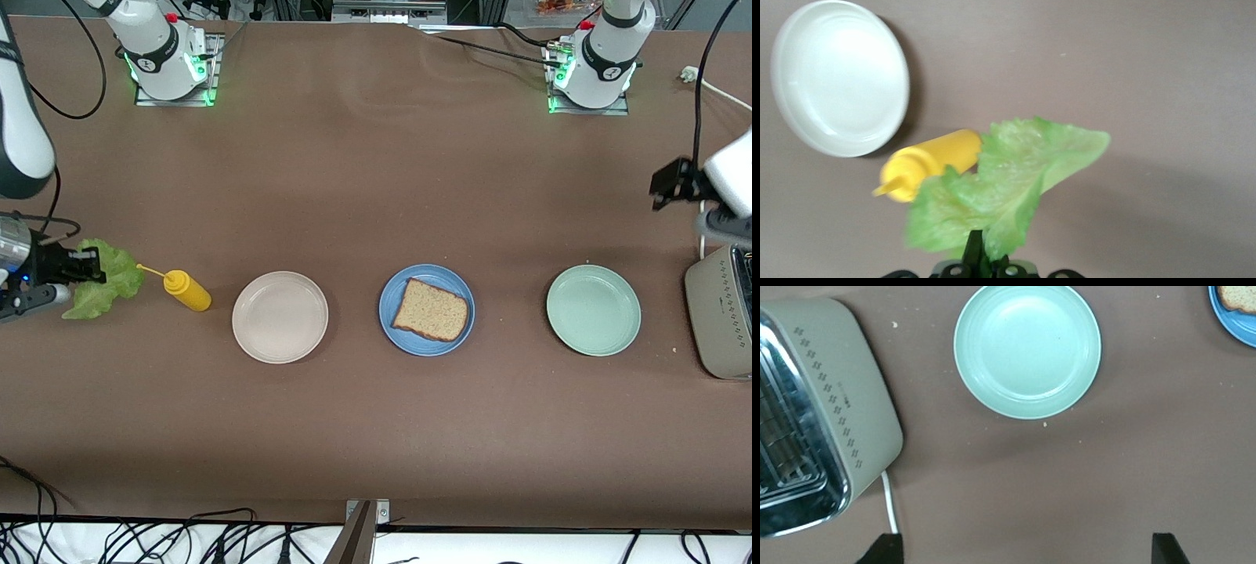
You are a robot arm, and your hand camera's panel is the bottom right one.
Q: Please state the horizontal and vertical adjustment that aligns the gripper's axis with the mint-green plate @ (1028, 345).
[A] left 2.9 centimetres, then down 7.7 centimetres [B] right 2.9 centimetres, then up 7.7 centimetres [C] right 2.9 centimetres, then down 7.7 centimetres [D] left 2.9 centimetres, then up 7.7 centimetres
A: [D] left 2.9 centimetres, then up 7.7 centimetres
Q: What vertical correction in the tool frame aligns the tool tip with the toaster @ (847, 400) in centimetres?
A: up 1.3 centimetres
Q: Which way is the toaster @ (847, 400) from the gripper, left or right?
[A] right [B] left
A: [B] left
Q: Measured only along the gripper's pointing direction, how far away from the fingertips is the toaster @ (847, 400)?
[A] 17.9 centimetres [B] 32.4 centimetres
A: [B] 32.4 centimetres
